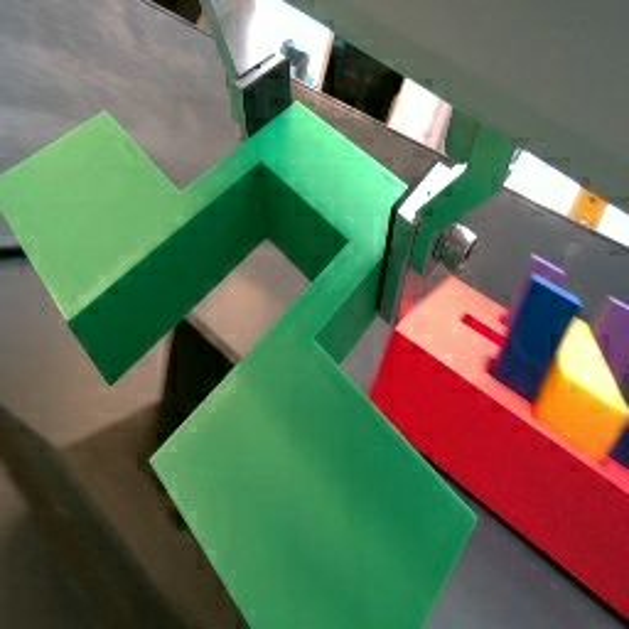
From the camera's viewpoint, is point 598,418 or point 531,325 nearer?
point 598,418

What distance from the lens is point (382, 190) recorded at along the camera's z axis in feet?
0.402

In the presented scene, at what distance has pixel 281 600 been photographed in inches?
2.79

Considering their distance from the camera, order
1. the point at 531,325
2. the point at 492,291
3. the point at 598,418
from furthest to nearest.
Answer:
1. the point at 492,291
2. the point at 531,325
3. the point at 598,418

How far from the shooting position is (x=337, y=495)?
7.9 cm

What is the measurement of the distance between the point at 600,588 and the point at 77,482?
0.911 ft

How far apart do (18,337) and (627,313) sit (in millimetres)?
451

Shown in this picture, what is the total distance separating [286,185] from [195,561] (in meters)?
0.111

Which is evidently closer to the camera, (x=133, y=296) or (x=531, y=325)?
(x=133, y=296)

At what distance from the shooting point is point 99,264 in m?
0.105

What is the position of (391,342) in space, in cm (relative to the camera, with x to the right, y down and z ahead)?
(5.8, 1.5, 26.3)

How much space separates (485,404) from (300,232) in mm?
168

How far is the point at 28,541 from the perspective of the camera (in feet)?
0.447

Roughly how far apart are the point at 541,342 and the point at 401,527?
0.710 ft

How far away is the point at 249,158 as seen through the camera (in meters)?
0.128

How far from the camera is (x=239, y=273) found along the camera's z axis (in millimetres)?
378

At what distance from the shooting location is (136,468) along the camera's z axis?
0.168 metres

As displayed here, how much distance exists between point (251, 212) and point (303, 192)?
0.022 m

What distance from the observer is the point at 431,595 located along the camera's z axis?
72 mm

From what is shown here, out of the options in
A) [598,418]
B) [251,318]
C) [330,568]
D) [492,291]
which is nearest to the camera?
[330,568]

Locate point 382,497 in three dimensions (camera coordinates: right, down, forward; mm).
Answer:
(15, 29, 79)

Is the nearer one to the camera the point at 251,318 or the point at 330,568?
the point at 330,568

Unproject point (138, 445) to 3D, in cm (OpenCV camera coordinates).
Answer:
(-7.8, 4.6, 17.7)
